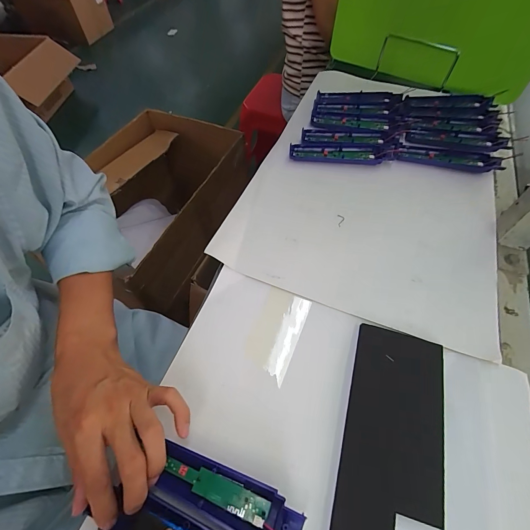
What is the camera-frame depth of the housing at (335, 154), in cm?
50.9
